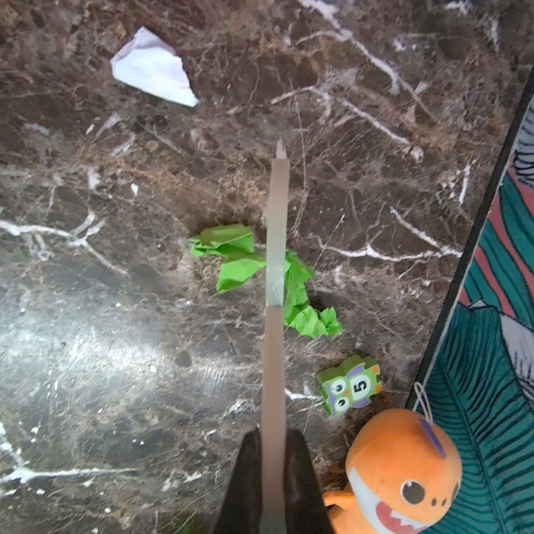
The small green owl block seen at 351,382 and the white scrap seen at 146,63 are 13.2 inches apart.
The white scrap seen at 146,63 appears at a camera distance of 8.8 inches.
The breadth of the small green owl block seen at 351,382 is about 2.7 inches.
